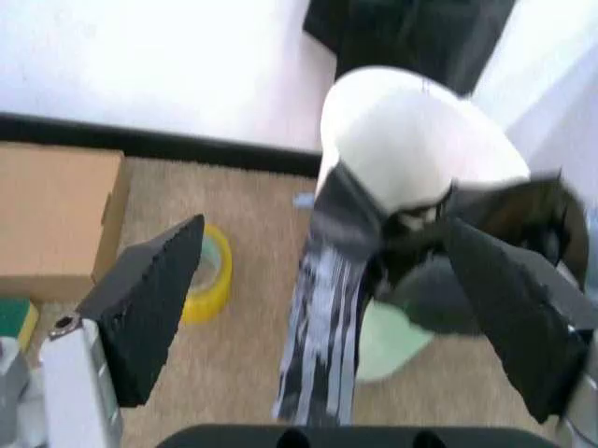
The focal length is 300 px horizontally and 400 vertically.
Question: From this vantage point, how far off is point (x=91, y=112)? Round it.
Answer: 49 centimeters

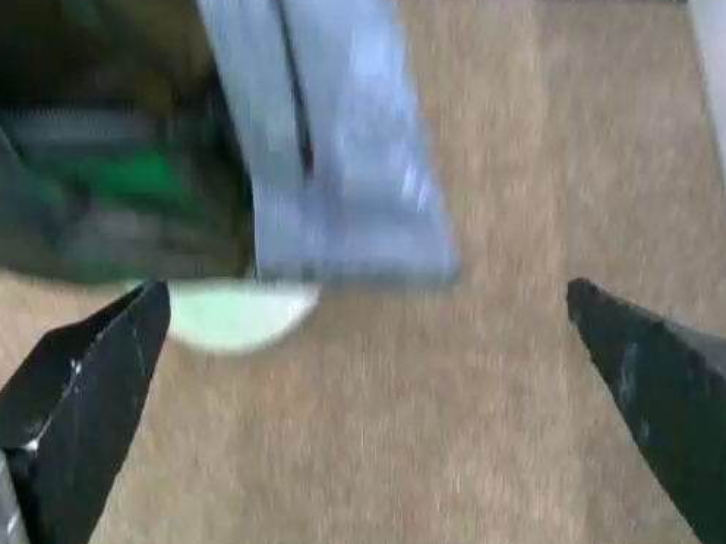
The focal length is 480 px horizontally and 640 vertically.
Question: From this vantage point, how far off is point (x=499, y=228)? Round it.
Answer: 48 centimeters

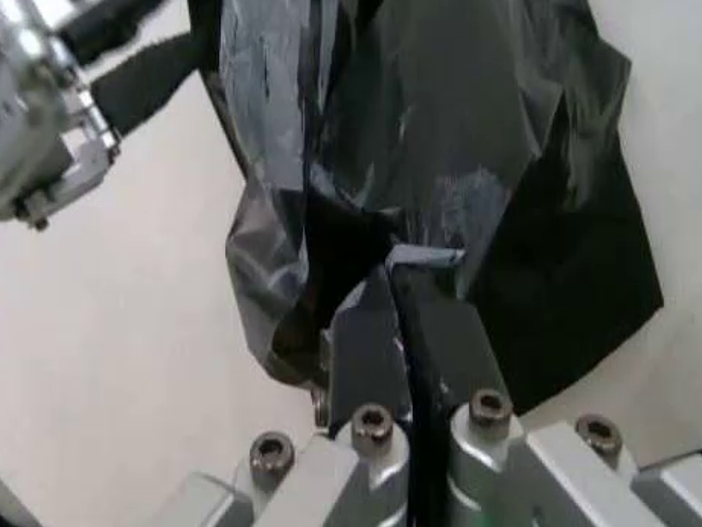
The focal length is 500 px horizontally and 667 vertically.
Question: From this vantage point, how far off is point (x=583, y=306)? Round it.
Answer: 38 centimeters

